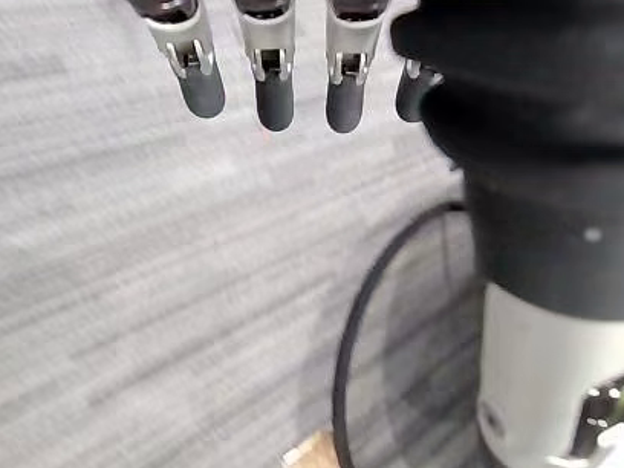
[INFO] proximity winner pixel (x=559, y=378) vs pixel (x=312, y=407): pixel (x=559, y=378)
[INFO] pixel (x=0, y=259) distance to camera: 528 millimeters
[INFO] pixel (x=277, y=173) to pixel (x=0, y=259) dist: 355 millimeters
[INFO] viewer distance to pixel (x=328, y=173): 728 millimeters
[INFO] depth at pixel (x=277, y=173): 683 millimeters
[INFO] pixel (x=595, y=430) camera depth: 79 millimeters
